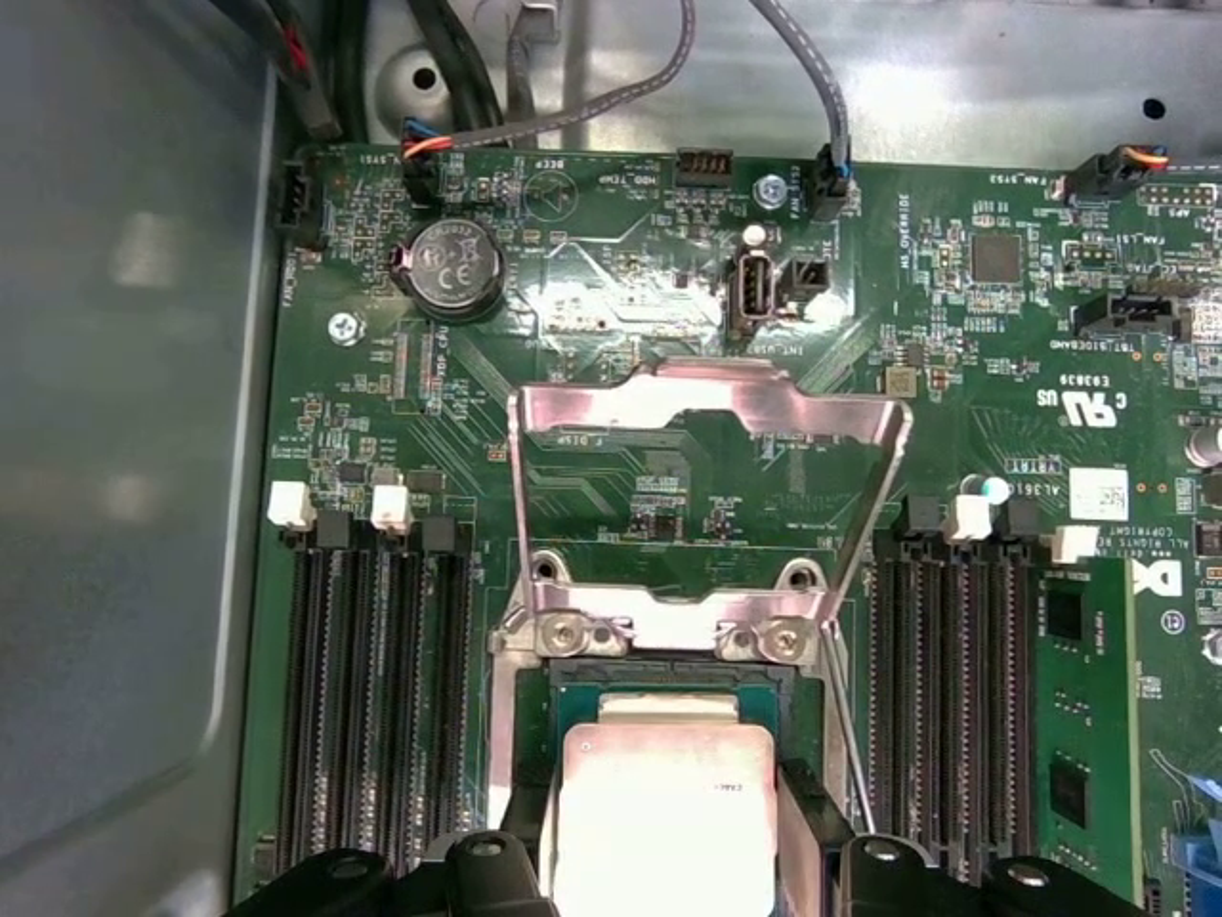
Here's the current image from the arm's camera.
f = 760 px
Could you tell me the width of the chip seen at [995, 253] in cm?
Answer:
approx. 1.1 centimetres
